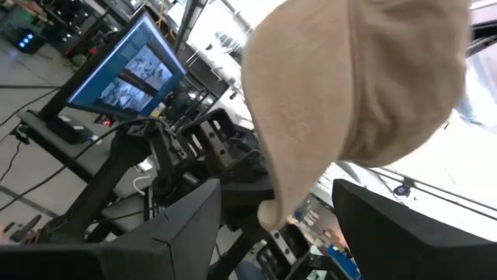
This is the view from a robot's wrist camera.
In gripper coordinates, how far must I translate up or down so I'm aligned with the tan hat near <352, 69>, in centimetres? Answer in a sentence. Move the gripper 4.5 cm up.
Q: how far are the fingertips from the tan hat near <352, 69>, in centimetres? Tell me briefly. My estimate: 9.1 cm.
